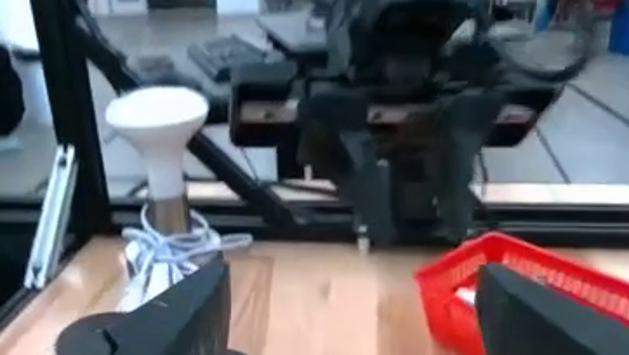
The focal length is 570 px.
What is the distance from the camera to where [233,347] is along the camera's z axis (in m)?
0.450

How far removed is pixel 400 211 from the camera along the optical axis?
60.1 centimetres

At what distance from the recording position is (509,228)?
0.603 meters

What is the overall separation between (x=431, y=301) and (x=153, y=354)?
39.3 centimetres

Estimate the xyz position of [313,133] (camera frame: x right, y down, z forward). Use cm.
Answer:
(-0.1, -2.3, 29.9)

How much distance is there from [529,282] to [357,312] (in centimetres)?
40.7

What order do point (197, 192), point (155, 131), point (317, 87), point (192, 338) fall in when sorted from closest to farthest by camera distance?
point (192, 338), point (317, 87), point (155, 131), point (197, 192)

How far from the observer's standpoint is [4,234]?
0.654 m

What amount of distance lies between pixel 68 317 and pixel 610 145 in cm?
371.2

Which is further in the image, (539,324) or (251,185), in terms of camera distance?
(251,185)

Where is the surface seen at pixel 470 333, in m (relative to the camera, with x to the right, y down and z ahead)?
(0.114, 0.114, 0.416)

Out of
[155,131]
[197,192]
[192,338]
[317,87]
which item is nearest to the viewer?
[192,338]

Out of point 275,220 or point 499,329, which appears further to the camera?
point 275,220

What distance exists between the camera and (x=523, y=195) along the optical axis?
698 mm

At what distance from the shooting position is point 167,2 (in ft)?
15.140

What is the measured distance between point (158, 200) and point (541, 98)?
1.180ft

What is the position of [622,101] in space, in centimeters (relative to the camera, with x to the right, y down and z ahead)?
(239.6, -58.5, 446.5)

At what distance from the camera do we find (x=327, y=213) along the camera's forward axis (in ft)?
2.082

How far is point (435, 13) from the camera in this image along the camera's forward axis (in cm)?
28.8

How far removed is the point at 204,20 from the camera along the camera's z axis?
452.1cm

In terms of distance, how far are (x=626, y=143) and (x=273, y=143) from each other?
3811 mm

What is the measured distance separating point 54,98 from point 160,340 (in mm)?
578
